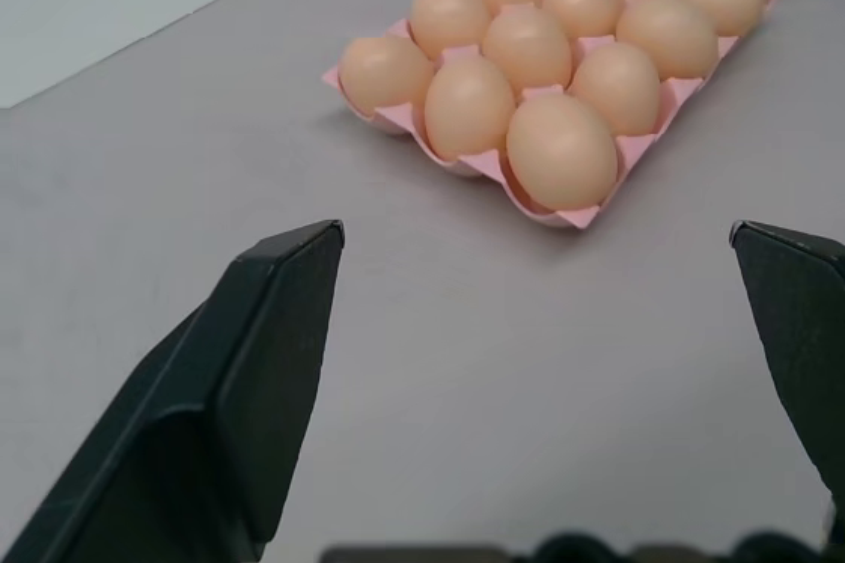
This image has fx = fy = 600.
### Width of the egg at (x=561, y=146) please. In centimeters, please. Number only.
3.9

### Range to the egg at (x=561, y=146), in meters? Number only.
0.213

